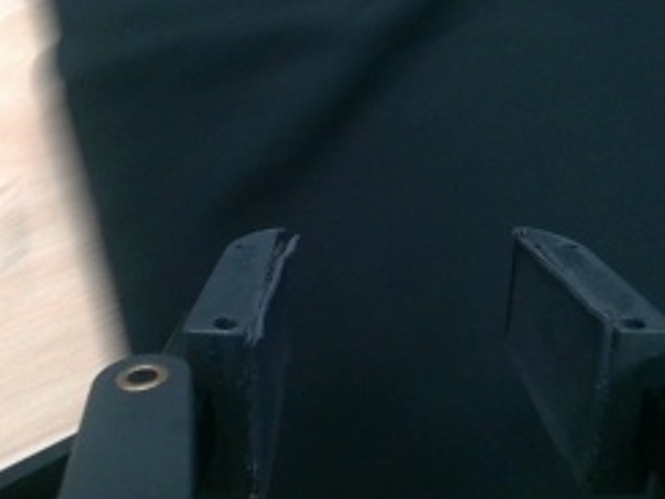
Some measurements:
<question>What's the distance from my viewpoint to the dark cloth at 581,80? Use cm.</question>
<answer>20.9 cm</answer>
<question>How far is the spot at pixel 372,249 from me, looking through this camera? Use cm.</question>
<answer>17.3 cm</answer>
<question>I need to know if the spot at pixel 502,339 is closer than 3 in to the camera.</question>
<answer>no</answer>
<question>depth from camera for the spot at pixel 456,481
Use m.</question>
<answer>0.140 m</answer>
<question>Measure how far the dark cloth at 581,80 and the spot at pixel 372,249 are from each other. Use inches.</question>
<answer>4.1 in</answer>
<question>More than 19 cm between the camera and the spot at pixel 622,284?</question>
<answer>no</answer>
